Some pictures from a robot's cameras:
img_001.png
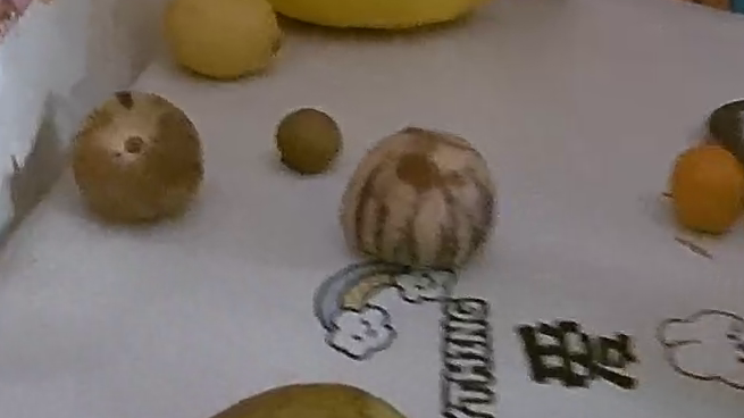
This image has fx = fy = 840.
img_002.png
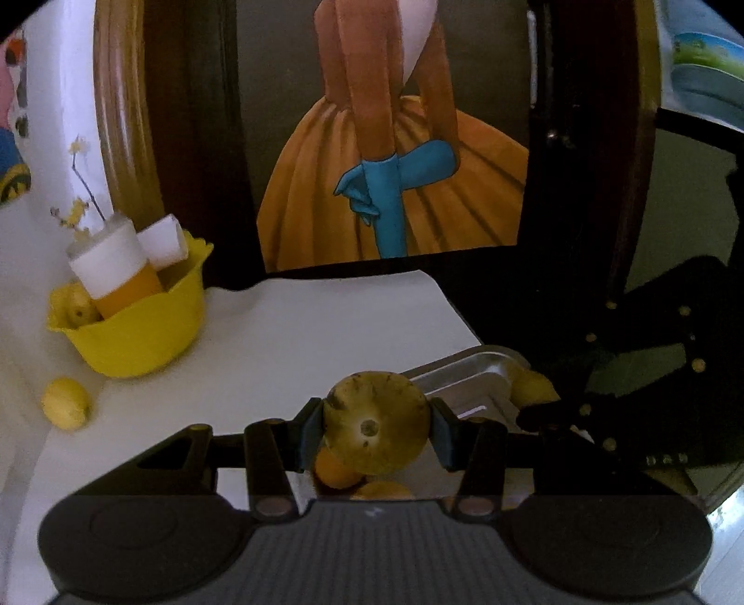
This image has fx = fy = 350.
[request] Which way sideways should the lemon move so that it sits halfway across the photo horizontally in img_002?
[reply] left
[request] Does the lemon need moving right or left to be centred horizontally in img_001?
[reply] right
